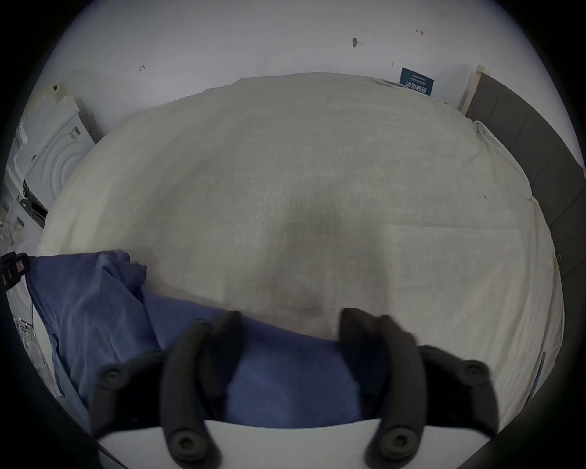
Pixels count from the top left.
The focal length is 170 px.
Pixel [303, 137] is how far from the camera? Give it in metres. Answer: 0.143 metres.
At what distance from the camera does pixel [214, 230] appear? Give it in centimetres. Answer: 10.2 centimetres.
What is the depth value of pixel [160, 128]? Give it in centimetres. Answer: 20.4 centimetres.
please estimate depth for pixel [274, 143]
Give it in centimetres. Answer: 14.0 centimetres.
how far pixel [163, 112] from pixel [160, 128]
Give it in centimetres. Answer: 13.6 centimetres.
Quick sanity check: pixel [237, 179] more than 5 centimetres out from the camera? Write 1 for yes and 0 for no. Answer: 1
